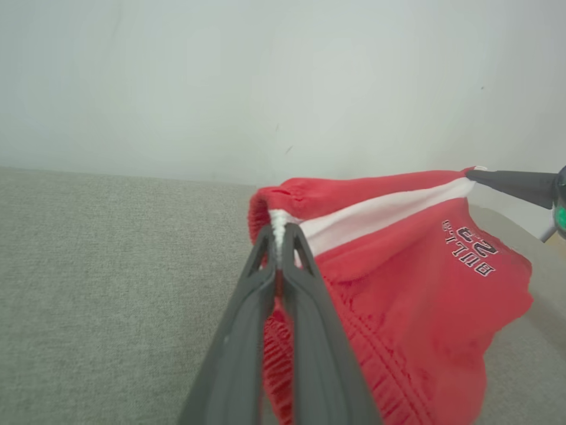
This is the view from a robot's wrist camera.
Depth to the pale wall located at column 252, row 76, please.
43.5cm
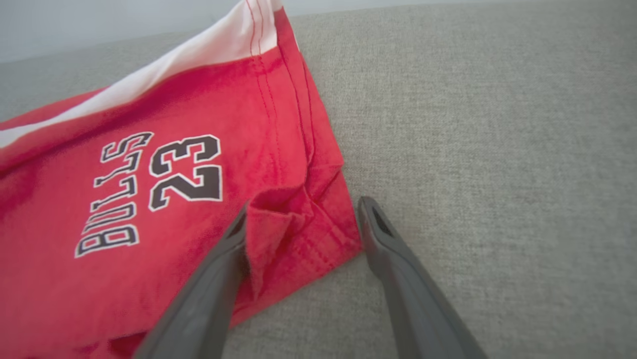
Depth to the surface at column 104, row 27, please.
37.8cm
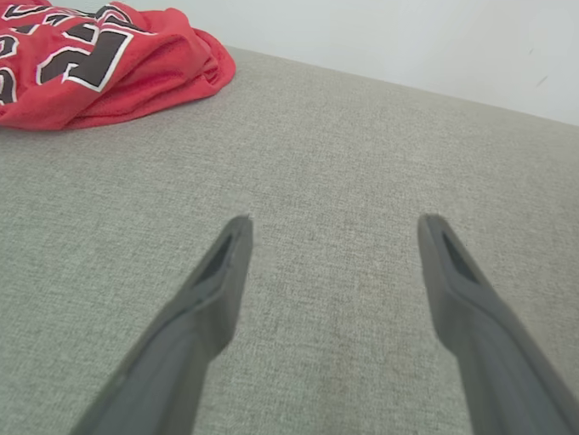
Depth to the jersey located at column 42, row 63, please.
28.7cm
